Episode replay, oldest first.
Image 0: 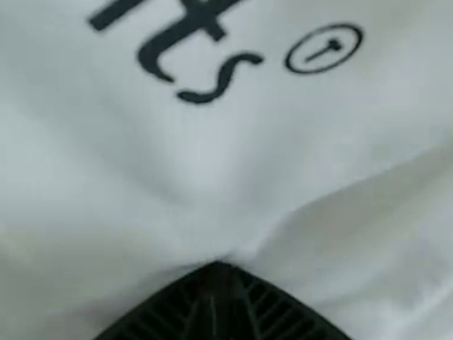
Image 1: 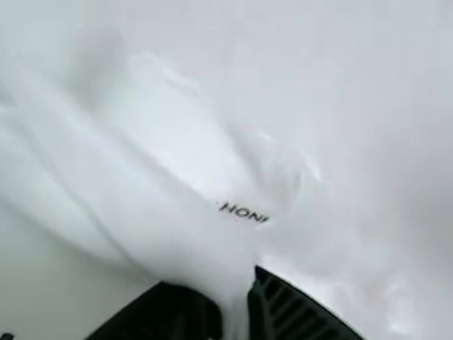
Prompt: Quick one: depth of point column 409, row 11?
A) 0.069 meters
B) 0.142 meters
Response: B

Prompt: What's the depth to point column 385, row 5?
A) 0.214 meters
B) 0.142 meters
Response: B

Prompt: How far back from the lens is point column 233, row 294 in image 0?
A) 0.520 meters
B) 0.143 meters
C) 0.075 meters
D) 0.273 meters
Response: B

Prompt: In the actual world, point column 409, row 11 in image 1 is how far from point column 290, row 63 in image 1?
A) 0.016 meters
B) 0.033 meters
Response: B

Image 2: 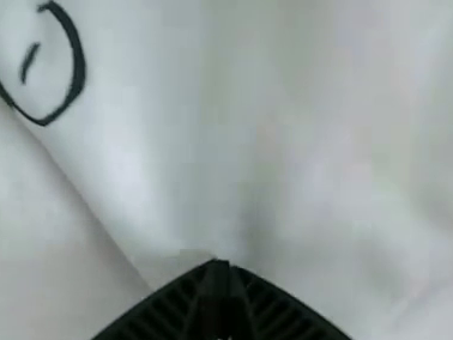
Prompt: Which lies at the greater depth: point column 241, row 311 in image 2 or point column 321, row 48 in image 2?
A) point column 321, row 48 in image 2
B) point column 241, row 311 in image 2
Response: A

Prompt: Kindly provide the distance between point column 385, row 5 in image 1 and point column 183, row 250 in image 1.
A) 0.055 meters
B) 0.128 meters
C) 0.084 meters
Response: C

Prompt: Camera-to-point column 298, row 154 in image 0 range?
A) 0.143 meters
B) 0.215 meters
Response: A

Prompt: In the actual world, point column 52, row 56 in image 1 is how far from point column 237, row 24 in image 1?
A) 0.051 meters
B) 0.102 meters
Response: A

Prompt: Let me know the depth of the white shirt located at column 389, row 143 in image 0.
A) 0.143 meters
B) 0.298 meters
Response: A

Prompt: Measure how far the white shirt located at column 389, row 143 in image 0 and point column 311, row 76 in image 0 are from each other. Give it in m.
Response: 0.029 meters

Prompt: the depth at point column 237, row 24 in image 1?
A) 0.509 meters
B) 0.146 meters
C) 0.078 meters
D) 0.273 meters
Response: B

